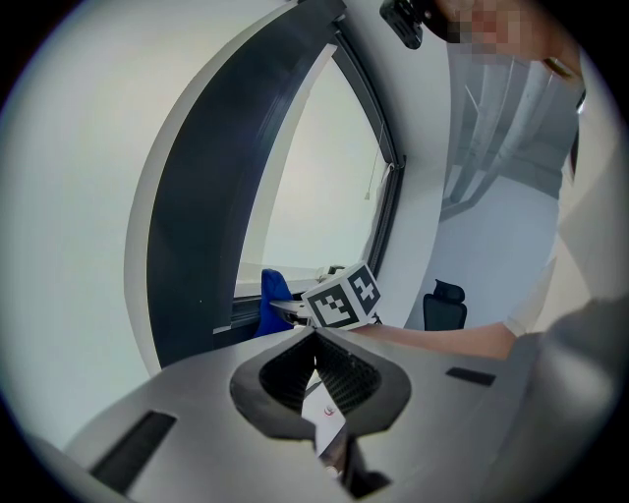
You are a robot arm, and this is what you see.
(1) Is pixel <377, 205> further away from the camera than the blue cloth located at <273, 298>? (yes/no)
Solution: Yes
(2) What's the range from the camera to pixel <346, 247>? No need to be exact.
Solution: Around 64 cm
(3) between pixel <250, 251> and pixel <347, 281> which is further from camera
Solution: Pixel <250, 251>
